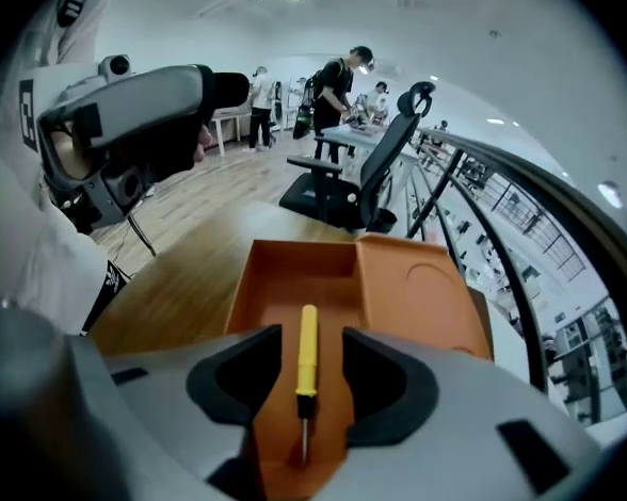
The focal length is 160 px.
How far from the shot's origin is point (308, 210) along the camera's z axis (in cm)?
85.6

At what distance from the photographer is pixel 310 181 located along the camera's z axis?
3.351 feet

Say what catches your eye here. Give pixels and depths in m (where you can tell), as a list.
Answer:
- office chair (382, 161): 0.607 m
- screwdriver (304, 353)
- box (303, 268)

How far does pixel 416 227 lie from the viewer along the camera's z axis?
3.292 ft

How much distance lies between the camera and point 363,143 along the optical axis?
1.044m

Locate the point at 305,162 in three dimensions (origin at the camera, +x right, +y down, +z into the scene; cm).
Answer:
(-3.7, -38.6, 65.5)

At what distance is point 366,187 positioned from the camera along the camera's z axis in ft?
2.312

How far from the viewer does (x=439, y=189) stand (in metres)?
0.778

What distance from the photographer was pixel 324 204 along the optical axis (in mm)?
754

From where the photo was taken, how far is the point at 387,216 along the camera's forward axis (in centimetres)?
119.4
